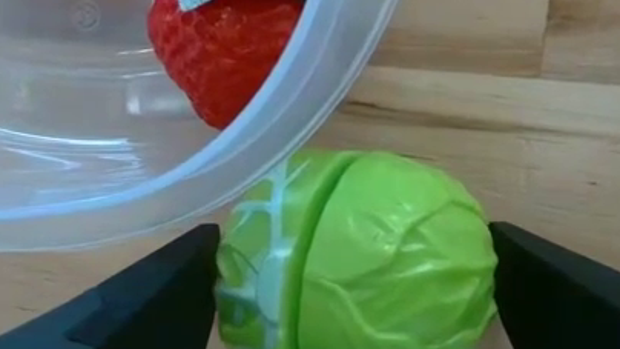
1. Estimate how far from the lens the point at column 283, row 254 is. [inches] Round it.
3 in
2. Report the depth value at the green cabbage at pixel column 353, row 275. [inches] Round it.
3 in
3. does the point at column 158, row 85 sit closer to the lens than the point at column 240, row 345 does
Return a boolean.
false
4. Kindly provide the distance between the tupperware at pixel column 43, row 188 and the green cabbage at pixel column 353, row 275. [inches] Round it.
4 in
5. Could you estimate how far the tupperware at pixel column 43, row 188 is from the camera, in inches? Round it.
5 in
